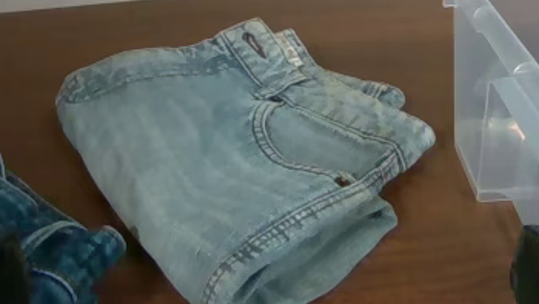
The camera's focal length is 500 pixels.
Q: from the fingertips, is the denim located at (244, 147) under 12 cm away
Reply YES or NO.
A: NO.
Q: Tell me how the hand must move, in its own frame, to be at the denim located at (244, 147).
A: 2.0 cm left; 11.5 cm down; 20.8 cm forward.
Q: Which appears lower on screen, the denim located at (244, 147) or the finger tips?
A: The finger tips.
